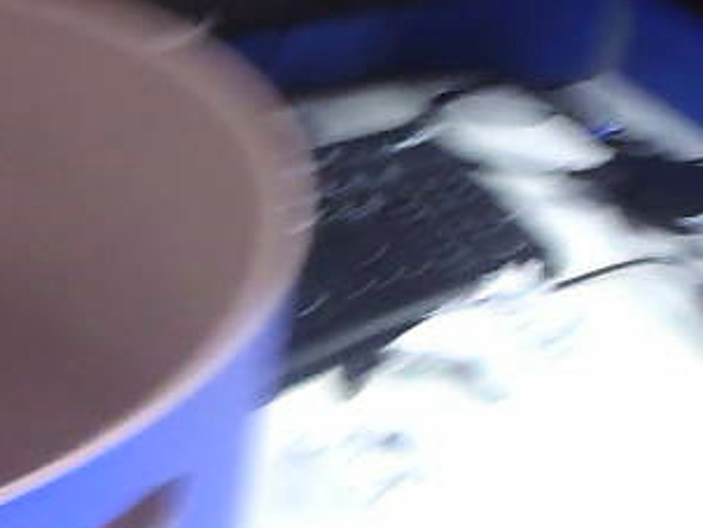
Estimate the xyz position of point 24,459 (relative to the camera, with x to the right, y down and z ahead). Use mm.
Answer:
(-100, 60, 349)

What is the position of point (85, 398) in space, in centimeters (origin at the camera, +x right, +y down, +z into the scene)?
(-7.9, 4.0, 33.6)

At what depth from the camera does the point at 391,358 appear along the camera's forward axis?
56.0cm

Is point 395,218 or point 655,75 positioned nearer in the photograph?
point 395,218

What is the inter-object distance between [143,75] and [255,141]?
50 mm

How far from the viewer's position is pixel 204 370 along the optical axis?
0.185 metres

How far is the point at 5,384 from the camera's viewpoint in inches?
13.60

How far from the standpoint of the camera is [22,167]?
1.019 ft

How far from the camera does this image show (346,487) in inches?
19.39

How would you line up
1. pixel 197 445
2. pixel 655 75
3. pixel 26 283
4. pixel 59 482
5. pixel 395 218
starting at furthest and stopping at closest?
pixel 655 75
pixel 395 218
pixel 26 283
pixel 197 445
pixel 59 482

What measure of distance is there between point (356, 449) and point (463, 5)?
1.456 feet

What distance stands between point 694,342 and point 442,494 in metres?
0.192

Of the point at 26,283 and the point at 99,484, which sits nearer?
the point at 99,484

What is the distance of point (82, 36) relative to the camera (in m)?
0.290

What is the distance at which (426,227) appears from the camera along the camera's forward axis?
61.3cm

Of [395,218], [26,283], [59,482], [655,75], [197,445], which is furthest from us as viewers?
[655,75]

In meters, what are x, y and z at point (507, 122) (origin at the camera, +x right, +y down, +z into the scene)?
(0.114, -0.104, 0.770)

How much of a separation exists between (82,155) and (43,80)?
0.022m

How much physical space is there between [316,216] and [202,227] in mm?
330

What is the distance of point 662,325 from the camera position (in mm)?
601

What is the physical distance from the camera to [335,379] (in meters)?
0.545

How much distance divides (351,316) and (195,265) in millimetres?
277
